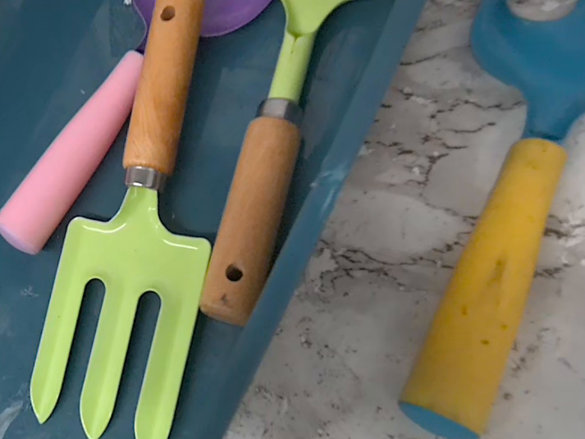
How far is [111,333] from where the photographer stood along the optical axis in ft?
0.72

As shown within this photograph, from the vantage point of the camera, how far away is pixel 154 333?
0.22 m

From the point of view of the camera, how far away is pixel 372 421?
21.9cm

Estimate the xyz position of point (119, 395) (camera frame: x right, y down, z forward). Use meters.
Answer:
(-0.072, 0.070, 0.221)

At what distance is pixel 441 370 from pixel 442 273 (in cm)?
4.4

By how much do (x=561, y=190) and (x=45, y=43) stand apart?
0.24 metres

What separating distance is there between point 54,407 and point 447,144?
19.2 centimetres

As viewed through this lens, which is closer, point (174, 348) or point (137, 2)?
point (174, 348)

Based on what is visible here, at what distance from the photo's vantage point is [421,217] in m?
0.24

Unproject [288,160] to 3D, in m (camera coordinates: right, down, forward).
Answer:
(-0.004, -0.021, 0.224)

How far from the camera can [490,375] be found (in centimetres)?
20.3

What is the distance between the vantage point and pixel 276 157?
221mm

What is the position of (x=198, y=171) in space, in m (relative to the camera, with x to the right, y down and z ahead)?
(-0.043, -0.020, 0.252)

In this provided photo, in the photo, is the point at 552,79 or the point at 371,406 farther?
the point at 552,79

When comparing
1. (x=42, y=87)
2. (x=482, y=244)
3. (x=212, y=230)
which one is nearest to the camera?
(x=482, y=244)

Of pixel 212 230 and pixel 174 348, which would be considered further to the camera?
pixel 212 230

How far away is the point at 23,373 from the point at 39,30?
17.6cm

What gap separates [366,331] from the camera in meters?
0.23

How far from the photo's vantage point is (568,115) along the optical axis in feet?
0.80

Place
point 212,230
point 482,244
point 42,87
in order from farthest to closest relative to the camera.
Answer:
point 42,87 → point 212,230 → point 482,244

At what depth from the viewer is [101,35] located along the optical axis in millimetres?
283

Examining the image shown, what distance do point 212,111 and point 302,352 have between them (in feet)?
0.36

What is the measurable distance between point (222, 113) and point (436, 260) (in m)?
0.10
